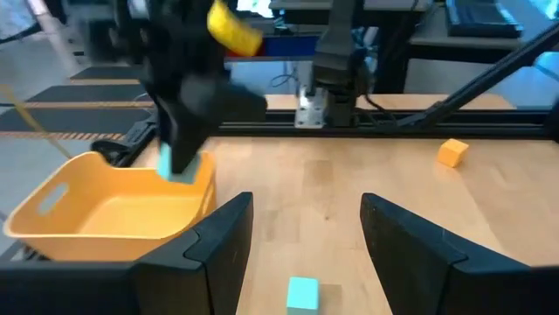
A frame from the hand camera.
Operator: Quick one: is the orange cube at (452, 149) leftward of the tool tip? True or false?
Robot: false
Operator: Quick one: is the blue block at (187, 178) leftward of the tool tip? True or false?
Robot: true
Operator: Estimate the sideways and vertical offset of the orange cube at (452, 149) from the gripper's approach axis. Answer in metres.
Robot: right: 0.248 metres / down: 0.074 metres
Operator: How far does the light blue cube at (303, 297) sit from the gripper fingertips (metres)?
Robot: about 0.190 metres
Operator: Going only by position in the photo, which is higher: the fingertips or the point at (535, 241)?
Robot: the fingertips
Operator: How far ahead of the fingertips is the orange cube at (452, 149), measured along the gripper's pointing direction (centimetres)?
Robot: about 31.2 centimetres
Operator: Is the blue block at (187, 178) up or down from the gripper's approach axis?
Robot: down
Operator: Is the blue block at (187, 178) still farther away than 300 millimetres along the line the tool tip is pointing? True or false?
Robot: false
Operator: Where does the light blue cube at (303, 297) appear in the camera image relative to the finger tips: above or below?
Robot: below
